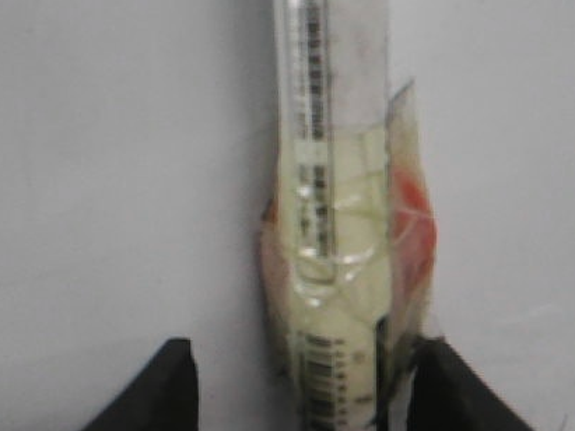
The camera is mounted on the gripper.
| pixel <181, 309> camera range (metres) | 0.122 |
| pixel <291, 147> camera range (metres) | 0.087 |
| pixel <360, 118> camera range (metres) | 0.084 |
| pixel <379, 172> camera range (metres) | 0.087 |
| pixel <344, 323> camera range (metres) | 0.092 |
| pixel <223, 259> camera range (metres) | 0.120 |
